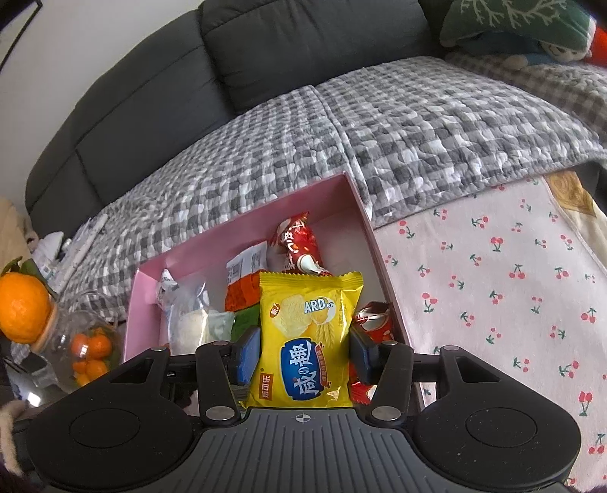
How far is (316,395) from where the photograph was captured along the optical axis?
0.124 meters

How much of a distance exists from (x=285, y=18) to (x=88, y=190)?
0.847 meters

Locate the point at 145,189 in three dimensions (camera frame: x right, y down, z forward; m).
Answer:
(-0.418, -0.192, 0.651)

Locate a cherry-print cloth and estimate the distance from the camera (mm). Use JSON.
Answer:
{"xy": [493, 284], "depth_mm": 191}

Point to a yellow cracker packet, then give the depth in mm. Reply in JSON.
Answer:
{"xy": [307, 341], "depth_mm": 133}

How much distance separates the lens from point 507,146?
0.218m

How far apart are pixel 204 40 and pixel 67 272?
714 mm

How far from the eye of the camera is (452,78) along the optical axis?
34.7 centimetres

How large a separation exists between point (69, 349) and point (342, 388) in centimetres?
38.3

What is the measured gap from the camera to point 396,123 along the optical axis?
281 millimetres

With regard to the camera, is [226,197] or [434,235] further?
[226,197]

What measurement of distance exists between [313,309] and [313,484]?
0.338 ft

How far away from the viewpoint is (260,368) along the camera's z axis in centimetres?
13.2

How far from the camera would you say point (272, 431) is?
0.052 metres

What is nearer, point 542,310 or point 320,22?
point 542,310

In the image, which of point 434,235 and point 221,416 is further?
point 434,235

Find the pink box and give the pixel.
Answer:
(361,214)

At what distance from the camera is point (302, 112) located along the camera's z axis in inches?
18.24

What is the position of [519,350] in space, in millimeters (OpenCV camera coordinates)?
(152, 62, 149)

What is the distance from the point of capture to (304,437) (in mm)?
50
